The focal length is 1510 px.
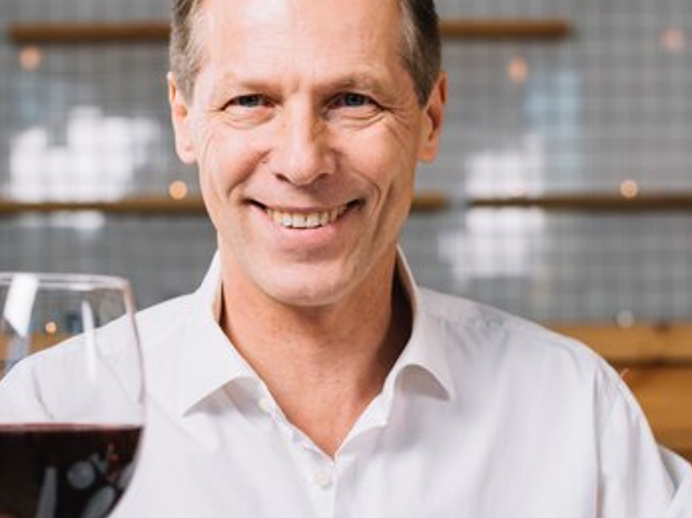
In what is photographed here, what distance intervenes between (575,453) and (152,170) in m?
3.91

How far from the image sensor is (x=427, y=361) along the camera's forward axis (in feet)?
4.53

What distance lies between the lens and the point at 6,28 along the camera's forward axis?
5171 millimetres

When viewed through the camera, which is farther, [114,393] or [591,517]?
[591,517]

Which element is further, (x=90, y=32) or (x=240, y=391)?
(x=90, y=32)

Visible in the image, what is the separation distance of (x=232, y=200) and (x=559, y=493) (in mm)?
394

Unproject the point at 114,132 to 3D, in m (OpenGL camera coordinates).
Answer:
(-0.79, 0.43, -5.16)

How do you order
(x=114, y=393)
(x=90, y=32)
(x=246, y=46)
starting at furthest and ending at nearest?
(x=90, y=32) → (x=246, y=46) → (x=114, y=393)

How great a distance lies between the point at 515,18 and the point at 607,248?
84cm

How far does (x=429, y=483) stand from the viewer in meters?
1.34

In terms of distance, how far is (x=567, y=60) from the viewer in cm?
523

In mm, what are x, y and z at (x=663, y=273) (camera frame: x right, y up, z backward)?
(1080, -51, -5157)

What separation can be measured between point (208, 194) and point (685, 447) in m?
2.10

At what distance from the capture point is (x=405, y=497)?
1.32 metres

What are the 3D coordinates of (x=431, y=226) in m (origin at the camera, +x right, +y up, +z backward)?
(0.29, 0.11, -5.14)

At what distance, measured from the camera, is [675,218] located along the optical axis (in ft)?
17.0

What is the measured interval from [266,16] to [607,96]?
4050mm

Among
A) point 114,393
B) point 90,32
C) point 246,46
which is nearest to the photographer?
point 114,393

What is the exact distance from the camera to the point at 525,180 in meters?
5.23

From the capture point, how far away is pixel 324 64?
1.28m

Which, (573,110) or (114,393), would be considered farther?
(573,110)

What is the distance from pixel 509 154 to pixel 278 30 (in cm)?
399

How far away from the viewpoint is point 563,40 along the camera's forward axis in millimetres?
5232
